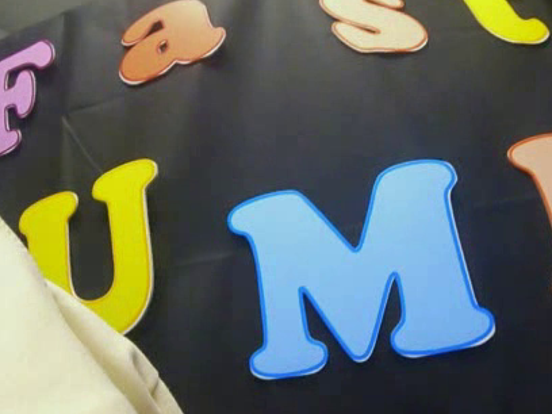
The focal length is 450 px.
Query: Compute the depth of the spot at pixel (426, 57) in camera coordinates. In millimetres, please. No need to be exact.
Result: 699mm
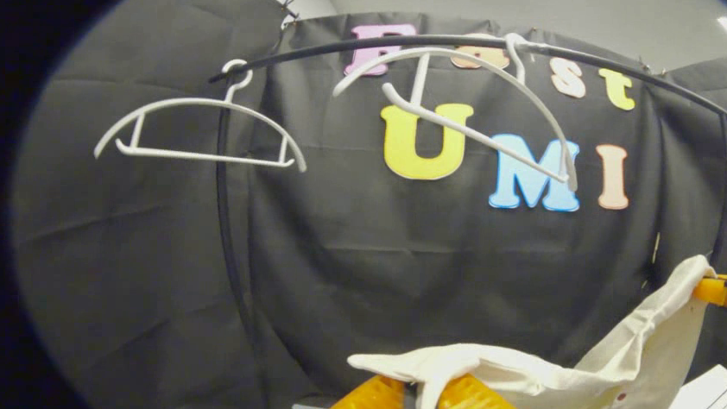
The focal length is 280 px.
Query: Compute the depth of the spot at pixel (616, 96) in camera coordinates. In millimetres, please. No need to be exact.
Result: 603mm
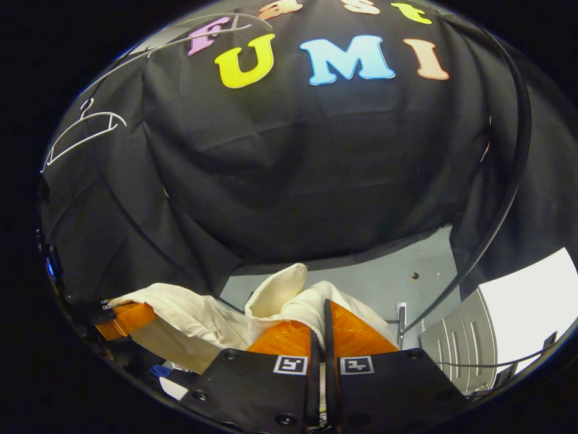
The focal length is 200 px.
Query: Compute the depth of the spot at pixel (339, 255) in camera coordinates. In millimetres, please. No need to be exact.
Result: 1151mm
